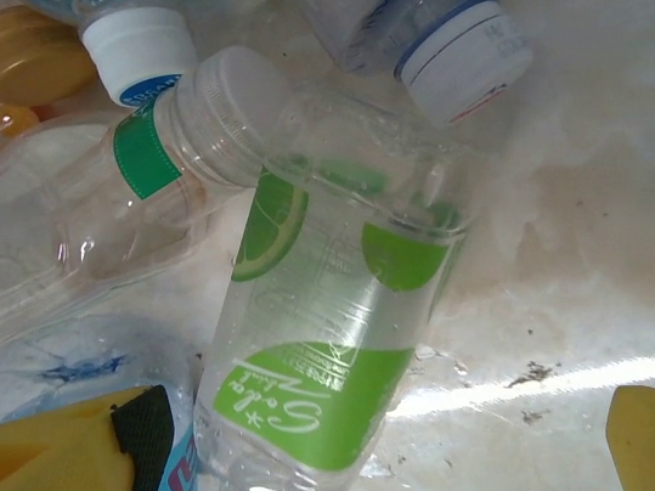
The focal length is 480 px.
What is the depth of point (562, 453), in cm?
16.5
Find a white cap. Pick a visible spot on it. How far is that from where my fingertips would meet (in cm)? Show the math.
Where the fingertips would meet: at (389, 410), depth ≈ 9.3 cm
White cap: at (466, 55), depth ≈ 11.2 cm
Ahead = object depth − fingertip depth = 11.2 − 9.3 = 1.9 cm
Right of the fingertips ≈ 1.8 cm
Down from the fingertips ≈ -7.6 cm
Total distance = √(ahead² + right² + down²) = √(1.9² + 1.8² + (-7.6)²) = 8.0 cm
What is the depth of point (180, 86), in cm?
13.7
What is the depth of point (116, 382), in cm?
16.6
